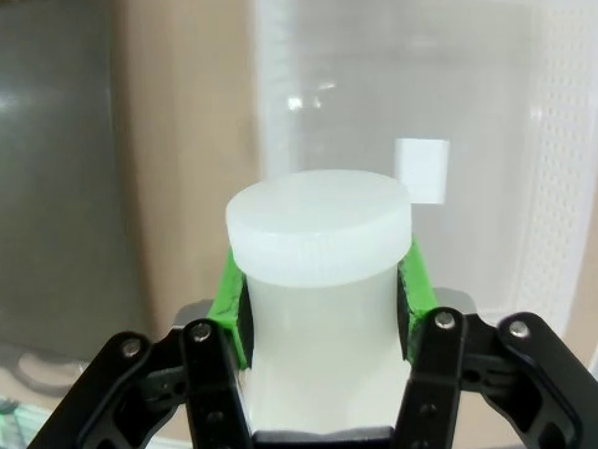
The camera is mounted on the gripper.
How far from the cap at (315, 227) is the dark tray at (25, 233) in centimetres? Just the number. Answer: 36.9
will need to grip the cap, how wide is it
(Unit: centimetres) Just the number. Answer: 5.2
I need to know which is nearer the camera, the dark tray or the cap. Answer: cap
